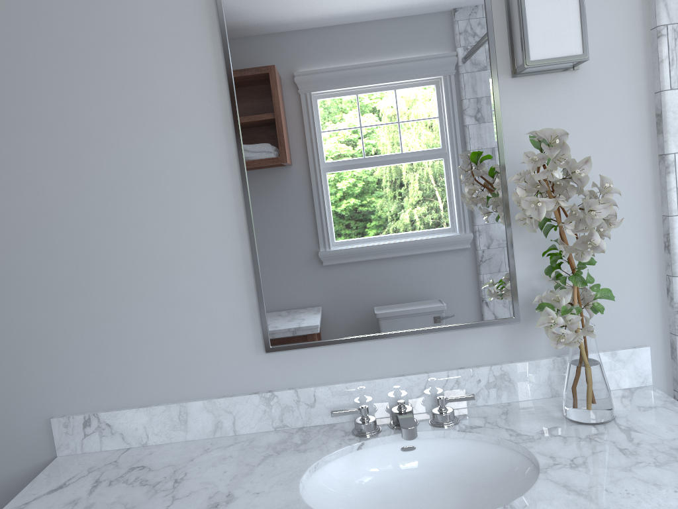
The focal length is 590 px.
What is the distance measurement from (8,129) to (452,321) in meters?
1.29

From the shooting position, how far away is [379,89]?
1.52 metres

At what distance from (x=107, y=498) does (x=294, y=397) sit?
515 mm

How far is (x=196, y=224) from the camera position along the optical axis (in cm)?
158

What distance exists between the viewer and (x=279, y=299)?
5.17ft

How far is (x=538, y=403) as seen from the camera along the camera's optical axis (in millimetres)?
1583

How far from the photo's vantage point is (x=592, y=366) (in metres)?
1.42

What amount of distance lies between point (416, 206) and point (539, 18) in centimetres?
54

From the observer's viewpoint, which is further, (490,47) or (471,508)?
(490,47)

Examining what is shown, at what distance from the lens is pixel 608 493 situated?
1120 millimetres

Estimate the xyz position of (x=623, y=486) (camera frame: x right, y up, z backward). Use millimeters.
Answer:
(552, -449, -1139)

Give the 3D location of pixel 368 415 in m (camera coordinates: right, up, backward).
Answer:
(0.08, -0.42, -1.54)

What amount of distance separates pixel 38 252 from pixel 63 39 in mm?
566

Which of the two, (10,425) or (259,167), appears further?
(10,425)

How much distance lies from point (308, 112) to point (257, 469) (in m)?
0.90

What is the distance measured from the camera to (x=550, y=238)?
1587 mm

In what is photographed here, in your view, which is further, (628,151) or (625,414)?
(628,151)

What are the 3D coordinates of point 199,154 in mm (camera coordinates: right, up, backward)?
(-370, 265, -1560)

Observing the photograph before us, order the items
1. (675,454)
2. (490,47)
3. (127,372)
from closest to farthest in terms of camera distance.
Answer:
1. (675,454)
2. (490,47)
3. (127,372)

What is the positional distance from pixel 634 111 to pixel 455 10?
544 mm

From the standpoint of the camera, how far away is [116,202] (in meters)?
1.57

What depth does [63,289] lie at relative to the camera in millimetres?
1599

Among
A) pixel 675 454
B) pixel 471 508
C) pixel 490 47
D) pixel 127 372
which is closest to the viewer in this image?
pixel 675 454
